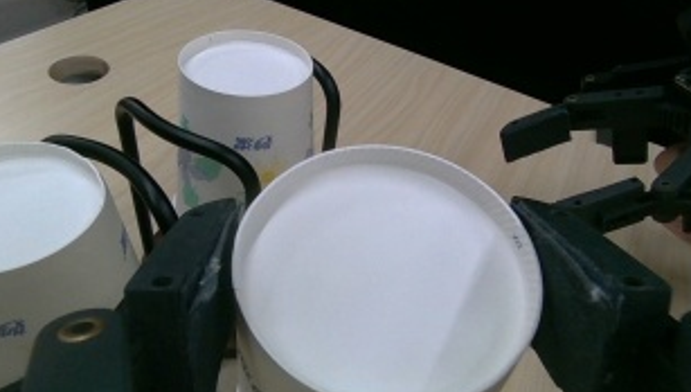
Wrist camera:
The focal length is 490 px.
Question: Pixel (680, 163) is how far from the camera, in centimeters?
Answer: Around 22.7 cm.

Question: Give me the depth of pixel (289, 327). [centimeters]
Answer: Around 7.8 cm.

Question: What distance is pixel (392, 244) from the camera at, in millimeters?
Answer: Around 88 mm.

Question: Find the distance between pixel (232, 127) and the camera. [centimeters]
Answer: Around 18.2 cm.

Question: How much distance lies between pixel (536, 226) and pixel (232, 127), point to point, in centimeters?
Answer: Around 12.4 cm.

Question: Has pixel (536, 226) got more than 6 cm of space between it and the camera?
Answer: Yes.

